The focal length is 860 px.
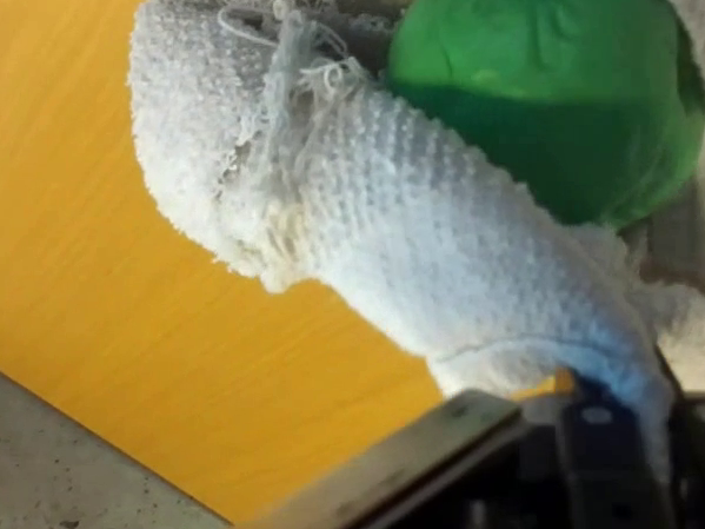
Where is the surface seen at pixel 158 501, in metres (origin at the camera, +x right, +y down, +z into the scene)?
(-0.137, 0.169, 0.635)

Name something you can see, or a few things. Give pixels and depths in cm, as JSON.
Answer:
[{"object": "apple", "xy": [550, 79], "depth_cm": 18.5}]

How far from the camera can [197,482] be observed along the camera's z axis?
62.0 centimetres

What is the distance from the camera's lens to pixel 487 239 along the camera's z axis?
16.3 centimetres

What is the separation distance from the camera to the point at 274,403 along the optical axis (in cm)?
48.9

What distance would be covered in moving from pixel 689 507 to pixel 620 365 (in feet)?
0.10

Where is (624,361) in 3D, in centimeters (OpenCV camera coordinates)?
(4.6, 1.6, 14.0)

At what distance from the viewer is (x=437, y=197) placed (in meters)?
0.17

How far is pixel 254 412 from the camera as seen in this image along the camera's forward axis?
0.51 metres

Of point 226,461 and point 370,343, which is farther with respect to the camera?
point 226,461

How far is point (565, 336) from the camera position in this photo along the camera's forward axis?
151 mm

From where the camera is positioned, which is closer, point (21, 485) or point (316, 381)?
point (316, 381)

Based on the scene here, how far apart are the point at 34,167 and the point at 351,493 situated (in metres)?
0.34

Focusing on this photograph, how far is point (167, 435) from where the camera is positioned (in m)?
0.58

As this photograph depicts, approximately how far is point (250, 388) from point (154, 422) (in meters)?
0.11

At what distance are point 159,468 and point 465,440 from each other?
55.0 cm

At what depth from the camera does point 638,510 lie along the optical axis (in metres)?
0.09

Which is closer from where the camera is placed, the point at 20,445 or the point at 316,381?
the point at 316,381
